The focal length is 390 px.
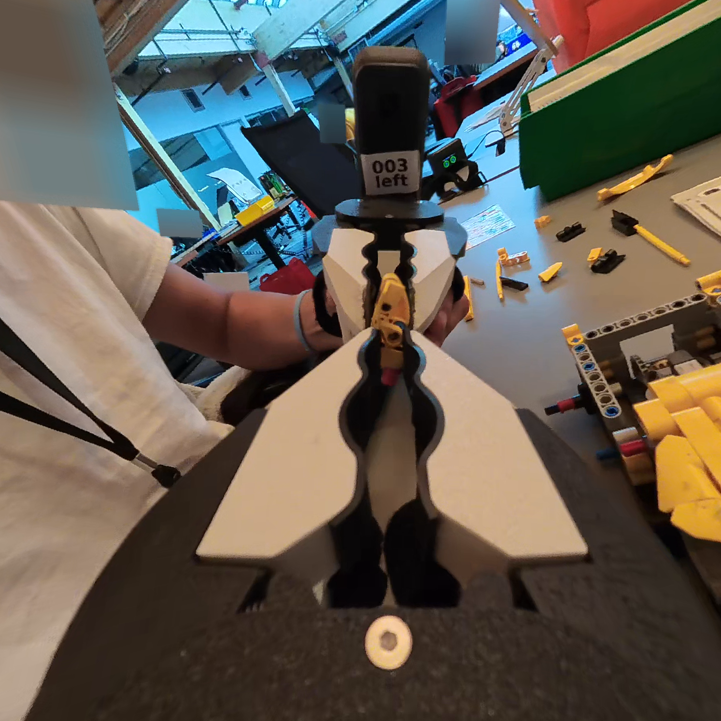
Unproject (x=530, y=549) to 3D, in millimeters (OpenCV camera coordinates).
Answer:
(29, 31, 61)

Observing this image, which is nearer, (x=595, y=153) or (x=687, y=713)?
(x=687, y=713)

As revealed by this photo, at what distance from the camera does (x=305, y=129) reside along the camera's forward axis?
1.294 metres

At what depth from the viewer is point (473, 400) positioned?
0.314 ft

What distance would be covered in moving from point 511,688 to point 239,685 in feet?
0.105

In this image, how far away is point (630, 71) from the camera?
36.8cm

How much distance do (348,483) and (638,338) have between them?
0.781ft

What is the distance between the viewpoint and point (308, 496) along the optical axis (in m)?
0.074

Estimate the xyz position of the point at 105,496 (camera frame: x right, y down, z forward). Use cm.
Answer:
(-17.6, 9.7, 28.7)

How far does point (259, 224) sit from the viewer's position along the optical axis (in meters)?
3.486

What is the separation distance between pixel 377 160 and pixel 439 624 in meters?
0.271

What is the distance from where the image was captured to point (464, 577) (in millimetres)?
68

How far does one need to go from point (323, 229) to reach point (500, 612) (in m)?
0.224

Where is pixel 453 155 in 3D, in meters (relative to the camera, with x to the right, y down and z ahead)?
(0.214, -0.452, 0.865)

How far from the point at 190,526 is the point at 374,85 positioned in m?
0.247

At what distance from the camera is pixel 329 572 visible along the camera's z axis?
0.241ft

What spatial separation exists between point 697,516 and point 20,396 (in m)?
0.345

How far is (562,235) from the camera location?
376 millimetres

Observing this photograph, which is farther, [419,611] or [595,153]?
[595,153]

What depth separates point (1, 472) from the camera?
0.244m
